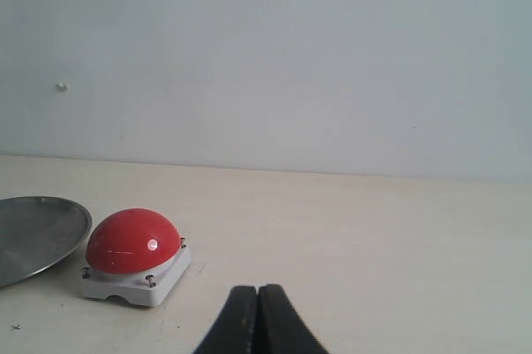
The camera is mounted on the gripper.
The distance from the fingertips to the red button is 30.8 centimetres.
